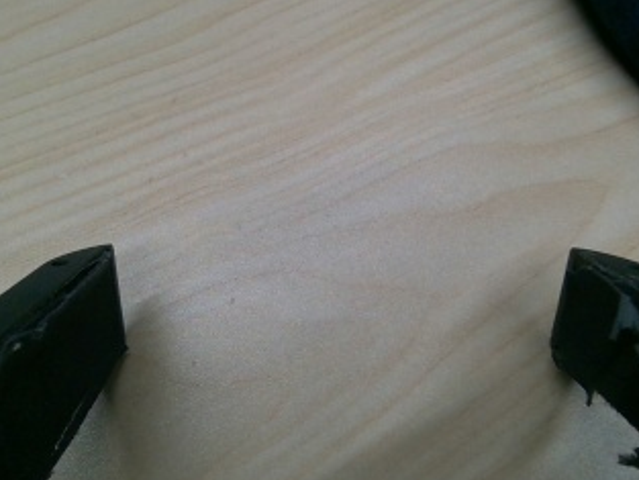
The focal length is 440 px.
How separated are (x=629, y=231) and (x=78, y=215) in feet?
0.461

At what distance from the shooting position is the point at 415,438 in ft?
0.303

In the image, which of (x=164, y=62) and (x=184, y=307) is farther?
(x=164, y=62)

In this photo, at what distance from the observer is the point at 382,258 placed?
109mm

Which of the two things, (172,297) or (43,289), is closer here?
(43,289)

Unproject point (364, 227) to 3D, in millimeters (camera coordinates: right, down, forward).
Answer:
(11, -3, 112)

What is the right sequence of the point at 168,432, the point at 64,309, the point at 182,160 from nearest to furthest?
1. the point at 64,309
2. the point at 168,432
3. the point at 182,160

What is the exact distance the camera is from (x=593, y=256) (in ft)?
0.271

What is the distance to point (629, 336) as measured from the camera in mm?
71

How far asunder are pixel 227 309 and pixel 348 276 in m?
0.029

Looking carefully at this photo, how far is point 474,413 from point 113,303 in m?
0.077

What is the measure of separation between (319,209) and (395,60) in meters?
0.058

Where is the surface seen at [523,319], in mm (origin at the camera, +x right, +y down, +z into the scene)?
(47, 18, 104)

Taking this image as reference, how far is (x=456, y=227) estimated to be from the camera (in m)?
0.113

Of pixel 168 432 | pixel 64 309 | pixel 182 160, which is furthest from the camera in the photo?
pixel 182 160

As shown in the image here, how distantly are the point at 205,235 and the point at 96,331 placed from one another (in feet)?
0.129

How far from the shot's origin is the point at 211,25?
0.142m

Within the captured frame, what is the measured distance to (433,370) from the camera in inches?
3.87

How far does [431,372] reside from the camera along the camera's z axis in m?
0.098

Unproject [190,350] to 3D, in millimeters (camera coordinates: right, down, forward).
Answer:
(-29, 25, 98)

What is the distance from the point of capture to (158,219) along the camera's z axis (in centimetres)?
11.1

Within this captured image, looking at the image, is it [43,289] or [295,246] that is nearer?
[43,289]

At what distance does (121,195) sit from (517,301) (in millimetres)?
102
